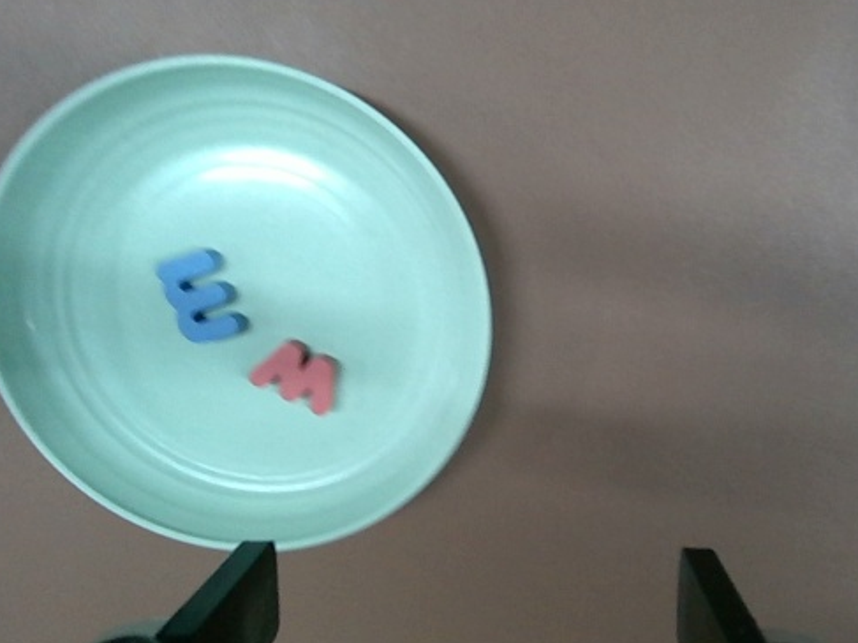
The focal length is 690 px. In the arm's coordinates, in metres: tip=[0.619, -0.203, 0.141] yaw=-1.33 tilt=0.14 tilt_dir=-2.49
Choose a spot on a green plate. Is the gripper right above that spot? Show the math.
Green plate: at (244, 157)
Where the gripper would land: (480, 413)
Gap right in the image ≈ -0.093 m
Gap up in the image ≈ 0.104 m
Image right, in the arm's axes = (cos(yaw), sin(yaw)) = (cos(-1.33), sin(-1.33)) = (0.238, -0.971)
Image up, in the arm's axes = (-sin(yaw), cos(yaw)) = (0.971, 0.238)
Move = gap right · image right + gap up · image up = -0.093 · (0.238, -0.971) + 0.104 · (0.971, 0.238) = (0.079, 0.115) m
Target = tip + move = (0.619, -0.203) + (0.079, 0.115) = (0.698, -0.088) m
Length of the move = √(0.079² + 0.115²) = 0.140 m
Lined up (within 0.02 m)? 0.140 ≥ 0.02, so no
